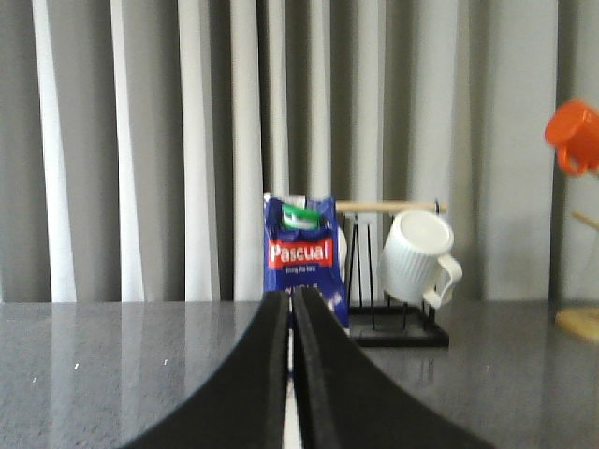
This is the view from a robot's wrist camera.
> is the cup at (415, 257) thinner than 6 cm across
No
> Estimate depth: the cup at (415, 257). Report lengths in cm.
It's roughly 55.6 cm from the lens.
